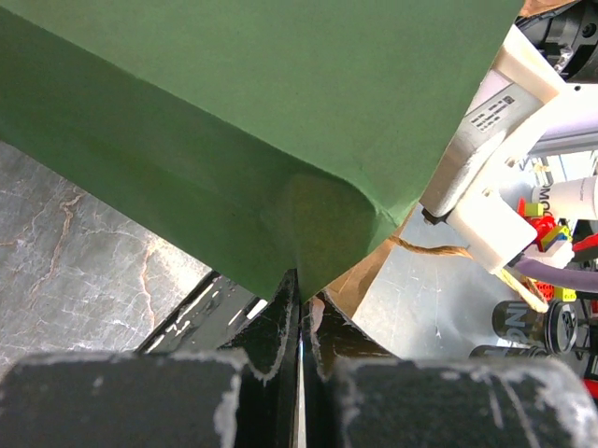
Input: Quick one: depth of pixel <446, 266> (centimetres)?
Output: 58.5 cm
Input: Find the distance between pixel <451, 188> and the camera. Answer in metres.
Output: 0.135 m
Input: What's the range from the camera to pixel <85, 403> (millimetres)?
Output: 31 mm
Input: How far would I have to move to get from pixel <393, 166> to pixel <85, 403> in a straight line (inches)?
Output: 2.9 in
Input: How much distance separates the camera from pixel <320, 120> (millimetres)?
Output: 94 mm
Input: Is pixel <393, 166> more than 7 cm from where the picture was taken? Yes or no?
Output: yes
